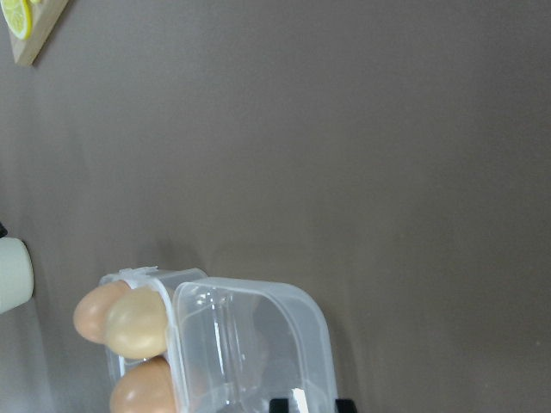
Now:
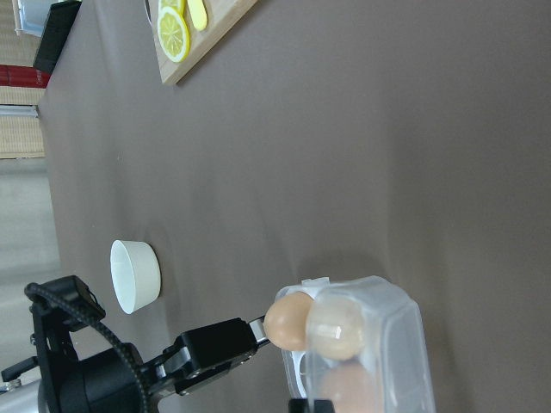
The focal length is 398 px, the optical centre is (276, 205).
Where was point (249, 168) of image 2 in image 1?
[91, 151]
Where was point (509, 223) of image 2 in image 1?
[279, 191]
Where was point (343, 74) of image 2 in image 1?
[153, 45]
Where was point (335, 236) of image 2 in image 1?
[158, 217]
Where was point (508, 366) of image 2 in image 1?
[286, 340]
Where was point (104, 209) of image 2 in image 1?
out of view
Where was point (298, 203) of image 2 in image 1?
[130, 185]
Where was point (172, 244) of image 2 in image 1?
[40, 240]
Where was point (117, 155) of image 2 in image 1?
out of view
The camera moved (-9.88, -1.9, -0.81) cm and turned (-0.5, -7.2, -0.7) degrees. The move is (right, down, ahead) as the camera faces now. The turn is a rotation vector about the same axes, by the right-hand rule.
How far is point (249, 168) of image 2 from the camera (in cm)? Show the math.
In image 1: (91, 151)
Lens distortion: small
With the camera's turn undone = (91, 151) rotated by (0.5, 7.2, 0.7) degrees = (149, 148)
Parallax in x = 149 − 249 = -100 px
Pixels from centre = 149 − 276 = -127 px
Depth = (focal length × move right − pixels from centre × move ahead) / parallax = (398 × (-9.88) − (-127) × (-0.81)) / (-100) = (-3932.24 − 102.87) / (-100) = -4035.11 / (-100) = 40.4 cm
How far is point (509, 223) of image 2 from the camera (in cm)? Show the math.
In image 1: (279, 191)
Lens distortion: small
With the camera's turn undone = (279, 191) rotated by (0.5, 7.2, 0.7) degrees = (330, 188)
Parallax in x = 330 − 509 = -179 px
Pixels from centre = 330 − 276 = 54 px
Depth = (focal length × move right − pixels from centre × move ahead) / parallax = (398 × (-9.88) − 54 × (-0.81)) / (-179) = (-3932.24 − (-43.74)) / (-179) = -3888.5 / (-179) = 21.7 cm
